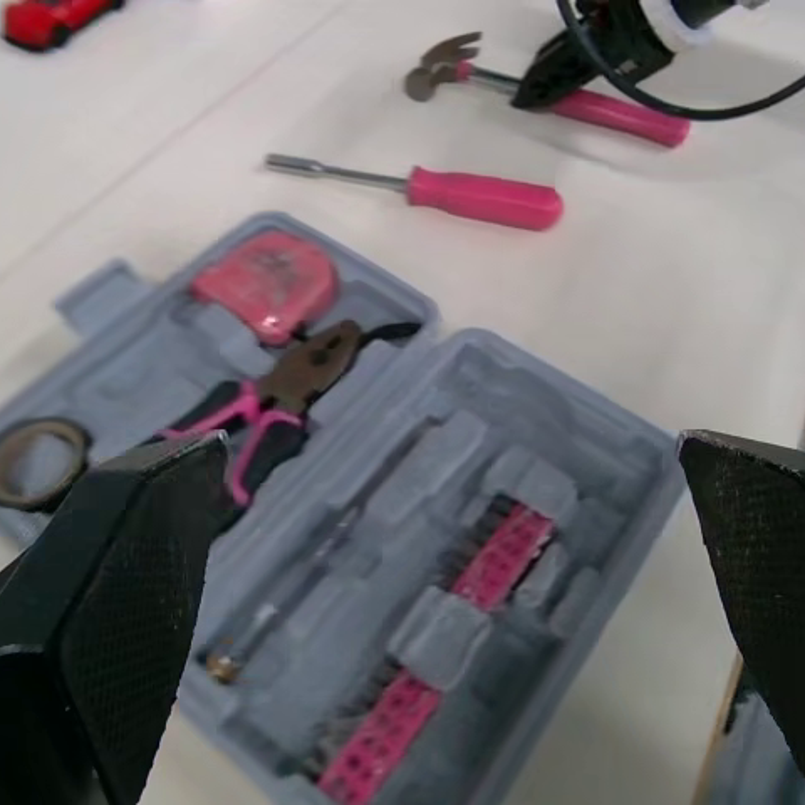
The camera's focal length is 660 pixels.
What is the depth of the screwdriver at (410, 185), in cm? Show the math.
True size ≈ 17.7 cm
Endpoints: (265, 159), (561, 212)
Size in the image = √((561 - 265)² + (212 - 159)²) = 301 px
Distance from the camera = focal length × true size / size in the image = 660 × 17.7 / 301 = 38.8 cm
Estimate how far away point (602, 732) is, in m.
0.238
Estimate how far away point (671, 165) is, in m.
0.417
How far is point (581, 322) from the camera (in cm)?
34.3
